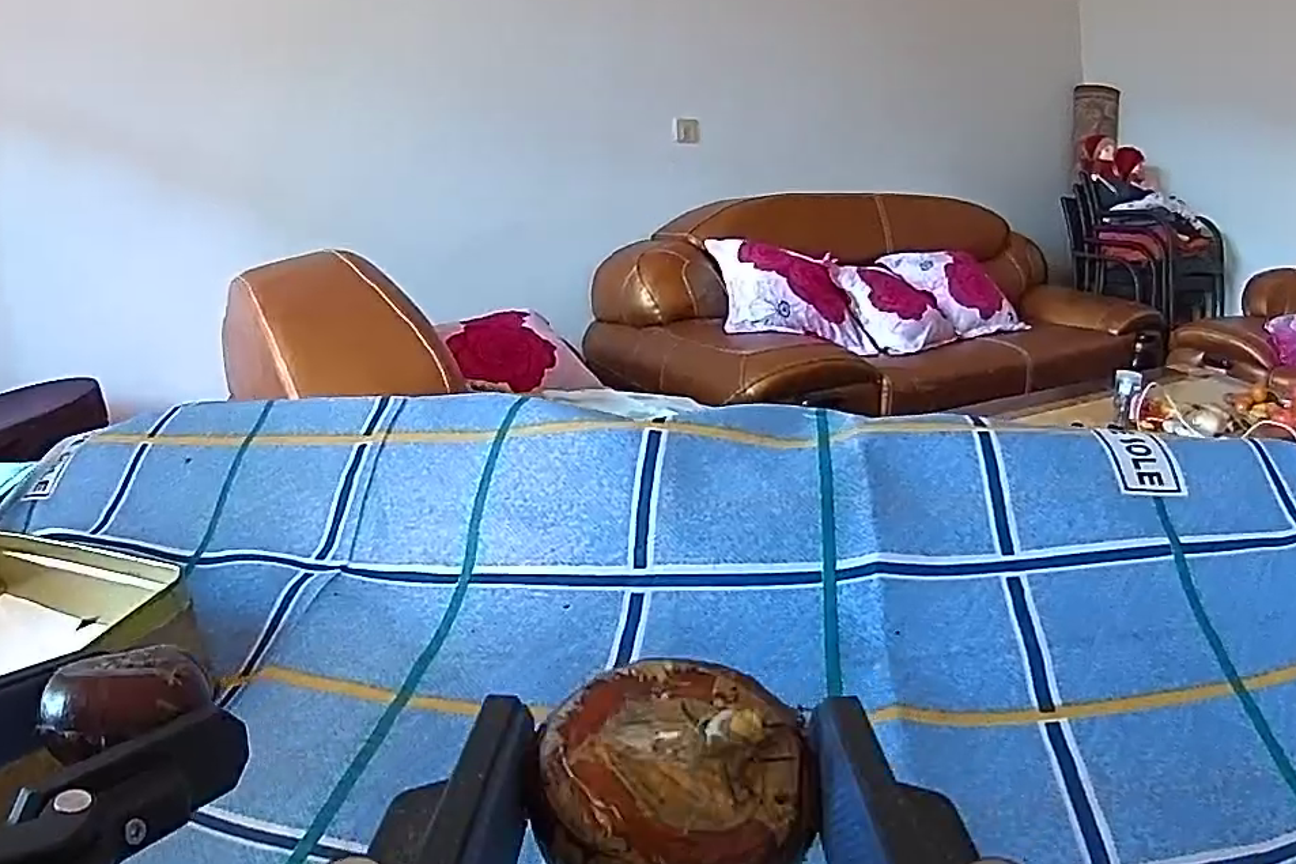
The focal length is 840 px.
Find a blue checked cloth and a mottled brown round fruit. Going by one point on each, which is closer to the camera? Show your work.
Blue checked cloth: at (1270, 680), depth ≈ 24.5 cm
Mottled brown round fruit: at (673, 803), depth ≈ 10.0 cm
Comparison: 10.0 < 24.5
Closer to the camera: mottled brown round fruit
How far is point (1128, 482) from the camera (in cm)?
33.7
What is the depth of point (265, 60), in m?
2.015
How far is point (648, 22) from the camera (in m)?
2.559
